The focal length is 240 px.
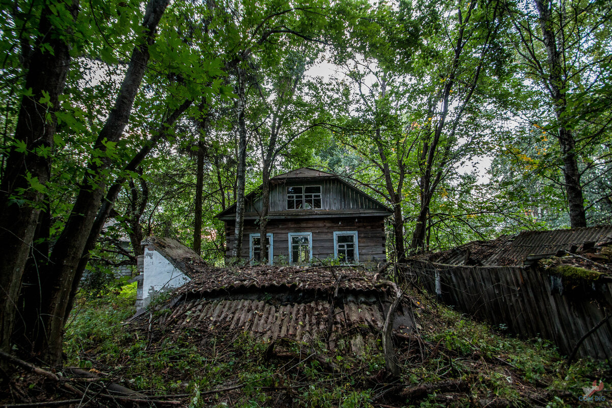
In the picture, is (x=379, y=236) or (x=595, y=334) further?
(x=379, y=236)

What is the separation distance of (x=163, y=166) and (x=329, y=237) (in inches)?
352

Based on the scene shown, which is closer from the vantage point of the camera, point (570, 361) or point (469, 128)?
point (570, 361)

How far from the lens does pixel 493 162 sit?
731 inches

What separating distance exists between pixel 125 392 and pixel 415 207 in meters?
14.5

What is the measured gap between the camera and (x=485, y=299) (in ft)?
19.9

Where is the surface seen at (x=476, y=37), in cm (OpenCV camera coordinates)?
(532, -517, 735)

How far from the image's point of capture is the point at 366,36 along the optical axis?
7.69 m

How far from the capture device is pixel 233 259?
9.28m

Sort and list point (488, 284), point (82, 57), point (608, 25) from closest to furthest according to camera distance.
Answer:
point (82, 57), point (488, 284), point (608, 25)

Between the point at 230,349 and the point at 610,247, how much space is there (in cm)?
705

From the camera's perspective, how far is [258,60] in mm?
10570

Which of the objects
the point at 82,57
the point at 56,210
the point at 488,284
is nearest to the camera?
the point at 56,210

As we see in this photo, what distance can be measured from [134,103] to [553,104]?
10.7m

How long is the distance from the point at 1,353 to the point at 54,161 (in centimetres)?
185

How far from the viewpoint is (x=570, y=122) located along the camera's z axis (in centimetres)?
532

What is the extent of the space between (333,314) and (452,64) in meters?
8.38

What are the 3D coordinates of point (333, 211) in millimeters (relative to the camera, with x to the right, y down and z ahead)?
(1514, 403, 12852)

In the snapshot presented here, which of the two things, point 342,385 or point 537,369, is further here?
point 537,369

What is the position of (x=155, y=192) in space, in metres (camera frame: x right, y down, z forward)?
(-7.15, -0.57, 11.19)

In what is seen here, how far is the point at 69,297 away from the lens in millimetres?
2781

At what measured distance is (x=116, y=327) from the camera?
14.7ft

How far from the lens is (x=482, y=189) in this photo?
1003cm
